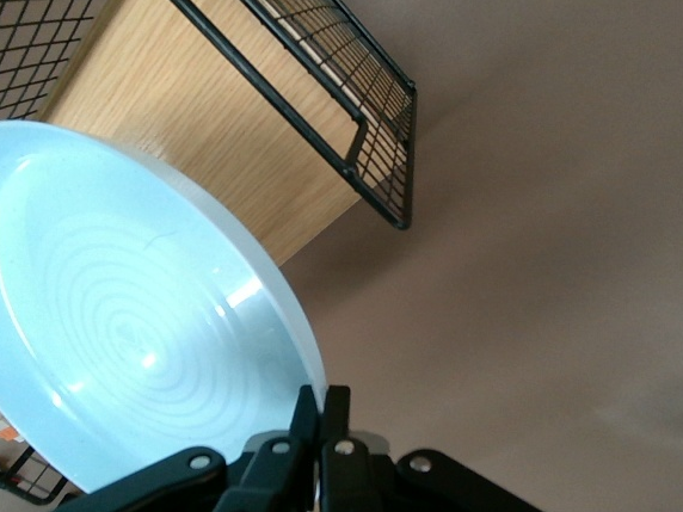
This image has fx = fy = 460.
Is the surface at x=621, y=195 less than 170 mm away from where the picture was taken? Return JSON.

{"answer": false}

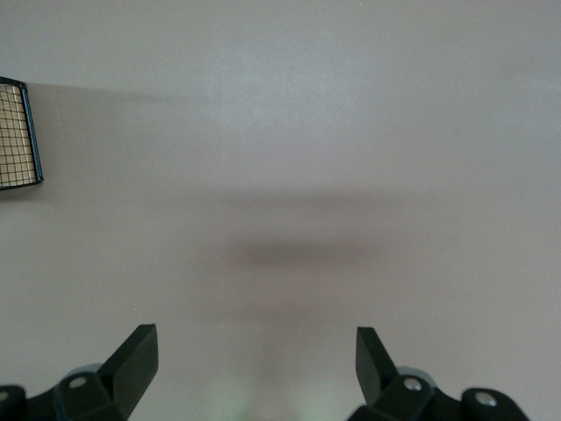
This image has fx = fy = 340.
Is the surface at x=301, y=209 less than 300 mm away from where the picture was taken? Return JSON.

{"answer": false}

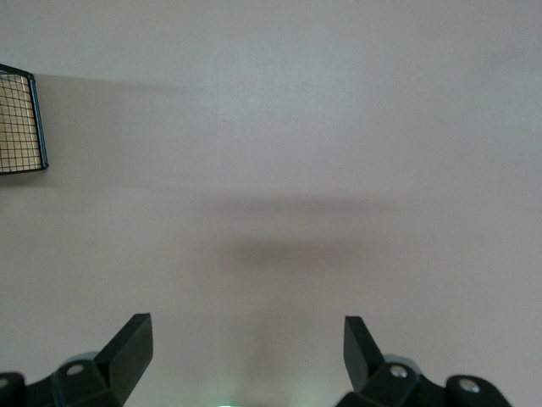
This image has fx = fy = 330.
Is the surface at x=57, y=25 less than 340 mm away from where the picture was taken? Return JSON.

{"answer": false}

